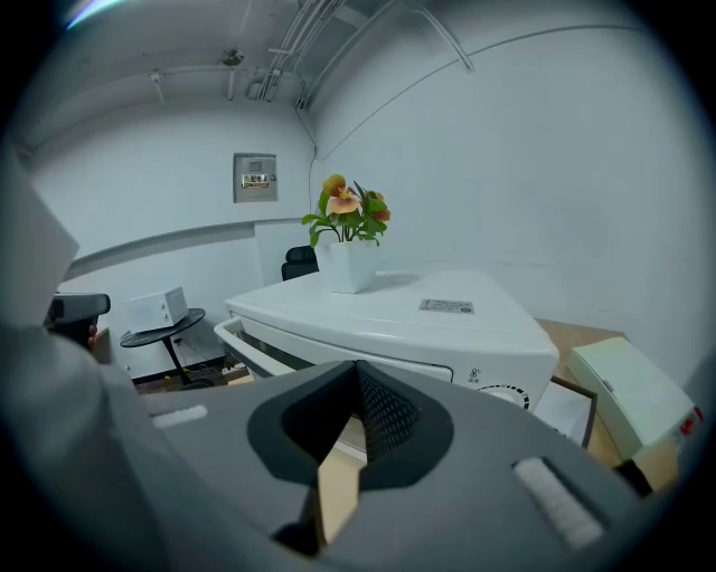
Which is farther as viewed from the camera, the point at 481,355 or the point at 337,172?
the point at 337,172

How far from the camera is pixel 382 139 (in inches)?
38.77

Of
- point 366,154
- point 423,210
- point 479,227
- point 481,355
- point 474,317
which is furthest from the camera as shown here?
point 366,154

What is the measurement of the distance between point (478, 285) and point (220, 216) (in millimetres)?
1952

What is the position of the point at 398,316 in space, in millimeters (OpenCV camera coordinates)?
(35, 32, 144)

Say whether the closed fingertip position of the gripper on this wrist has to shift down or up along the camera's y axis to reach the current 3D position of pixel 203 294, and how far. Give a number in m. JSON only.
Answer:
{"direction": "down", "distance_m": 0.086}

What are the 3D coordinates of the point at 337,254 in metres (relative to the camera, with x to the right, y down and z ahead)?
(-0.027, -0.033, 0.209)

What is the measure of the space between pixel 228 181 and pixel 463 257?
207.4 centimetres

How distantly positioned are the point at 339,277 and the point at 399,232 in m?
0.962

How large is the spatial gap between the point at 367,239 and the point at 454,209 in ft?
2.580

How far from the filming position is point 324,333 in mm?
144

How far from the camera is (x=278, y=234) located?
5.538 feet

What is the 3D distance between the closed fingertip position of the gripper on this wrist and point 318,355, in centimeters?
6.1

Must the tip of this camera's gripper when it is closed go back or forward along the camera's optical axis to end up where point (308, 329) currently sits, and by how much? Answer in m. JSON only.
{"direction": "forward", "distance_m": 0.048}

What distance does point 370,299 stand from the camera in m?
0.192

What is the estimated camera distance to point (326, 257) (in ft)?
0.729

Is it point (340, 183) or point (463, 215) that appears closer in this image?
point (340, 183)

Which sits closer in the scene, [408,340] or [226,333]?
[408,340]

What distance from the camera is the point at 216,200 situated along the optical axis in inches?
49.31

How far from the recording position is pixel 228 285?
1.497 meters

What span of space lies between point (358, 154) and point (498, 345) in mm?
1560

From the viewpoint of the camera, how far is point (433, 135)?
71.5 cm

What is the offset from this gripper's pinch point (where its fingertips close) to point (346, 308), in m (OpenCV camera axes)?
(-0.006, -0.023, 0.070)

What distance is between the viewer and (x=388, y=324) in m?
0.134

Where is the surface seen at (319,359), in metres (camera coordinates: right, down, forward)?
(-0.039, 0.077, 0.155)

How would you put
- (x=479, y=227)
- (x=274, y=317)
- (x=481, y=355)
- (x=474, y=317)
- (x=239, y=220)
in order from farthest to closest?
(x=239, y=220) → (x=479, y=227) → (x=274, y=317) → (x=474, y=317) → (x=481, y=355)

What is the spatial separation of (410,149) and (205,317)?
2306 millimetres
